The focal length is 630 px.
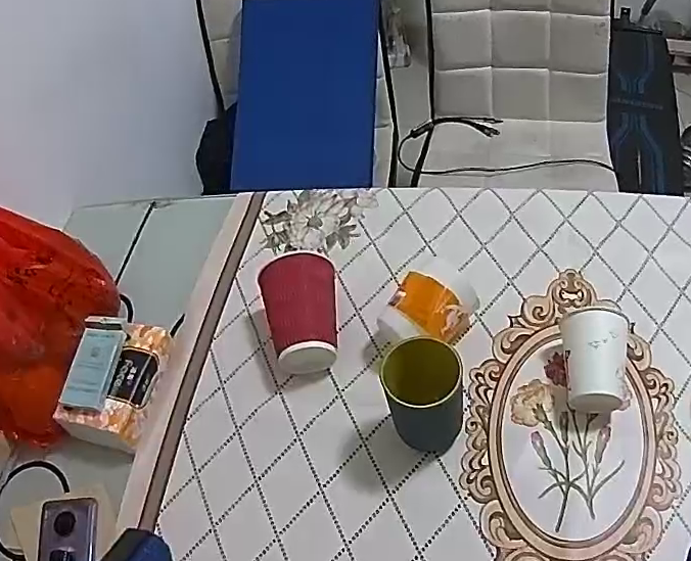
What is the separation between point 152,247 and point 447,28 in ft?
2.625

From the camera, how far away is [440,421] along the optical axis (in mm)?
520

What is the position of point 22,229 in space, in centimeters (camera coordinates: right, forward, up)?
(-36.7, 64.4, 6.5)

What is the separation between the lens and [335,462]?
1.926 feet

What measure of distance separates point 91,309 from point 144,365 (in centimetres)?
11.6

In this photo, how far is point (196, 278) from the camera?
0.787 m

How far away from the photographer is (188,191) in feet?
4.397

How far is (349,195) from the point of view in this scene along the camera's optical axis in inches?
32.68

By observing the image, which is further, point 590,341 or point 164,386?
point 164,386

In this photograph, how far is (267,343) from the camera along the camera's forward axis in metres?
0.695

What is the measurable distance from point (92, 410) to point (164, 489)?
112 millimetres

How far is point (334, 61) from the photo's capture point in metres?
1.219

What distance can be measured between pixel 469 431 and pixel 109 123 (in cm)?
81.2

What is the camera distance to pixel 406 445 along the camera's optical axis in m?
0.579

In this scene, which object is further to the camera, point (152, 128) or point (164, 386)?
point (152, 128)

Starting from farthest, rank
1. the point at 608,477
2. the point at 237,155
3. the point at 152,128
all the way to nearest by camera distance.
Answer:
1. the point at 237,155
2. the point at 152,128
3. the point at 608,477

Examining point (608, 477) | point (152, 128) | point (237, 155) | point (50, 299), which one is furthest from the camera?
point (237, 155)

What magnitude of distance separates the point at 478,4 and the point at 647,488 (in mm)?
1049

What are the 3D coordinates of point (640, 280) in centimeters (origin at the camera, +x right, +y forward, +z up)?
(33.5, 66.1, 0.5)

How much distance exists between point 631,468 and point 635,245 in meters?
0.290

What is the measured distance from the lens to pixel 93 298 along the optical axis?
27.76 inches

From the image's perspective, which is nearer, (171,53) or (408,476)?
(408,476)

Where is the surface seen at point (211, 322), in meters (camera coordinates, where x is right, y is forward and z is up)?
(-0.159, 0.730, -0.047)
